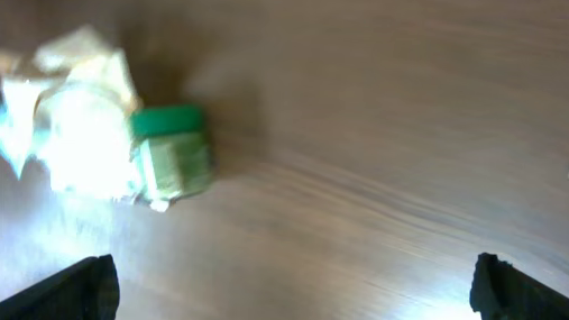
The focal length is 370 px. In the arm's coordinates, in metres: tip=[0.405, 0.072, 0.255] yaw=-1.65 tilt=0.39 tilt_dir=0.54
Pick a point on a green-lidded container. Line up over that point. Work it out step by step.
Green-lidded container: at (173, 153)
Where the gripper would land: (354, 155)
Gap right in the picture ≈ -0.158 m
Gap up in the picture ≈ 0.005 m
Picture right, in the arm's axes = (cos(yaw), sin(yaw)) = (cos(-1.65), sin(-1.65)) = (-0.079, -0.997)
Picture up, in the arm's axes = (-sin(yaw), cos(yaw)) = (0.997, -0.079)
Move = gap right * picture right + gap up * picture up = -0.158 * (-0.079, -0.997) + 0.005 * (0.997, -0.079) = (0.017, 0.157) m
Target = tip + move = (0.405, 0.072) + (0.017, 0.157) = (0.422, 0.229) m
Length of the move = sqrt(0.017^2 + 0.157^2) = 0.158 m
Lined up before moving (within 0.02 m)? 0.158 >= 0.02, so no
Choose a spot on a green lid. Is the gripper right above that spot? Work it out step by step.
Green lid: at (171, 120)
Where the gripper would land: (354, 155)
Gap right in the picture ≈ -0.168 m
Gap up in the picture ≈ 0.033 m
Picture right, in the arm's axes = (cos(yaw), sin(yaw)) = (cos(-1.65), sin(-1.65)) = (-0.079, -0.997)
Picture up, in the arm's axes = (-sin(yaw), cos(yaw)) = (0.997, -0.079)
Move = gap right * picture right + gap up * picture up = -0.168 * (-0.079, -0.997) + 0.033 * (0.997, -0.079) = (0.046, 0.165) m
Target = tip + move = (0.405, 0.072) + (0.046, 0.165) = (0.451, 0.237) m
Length of the move = sqrt(0.046^2 + 0.165^2) = 0.171 m
Lined up (within 0.02 m)? 0.171 >= 0.02, so no
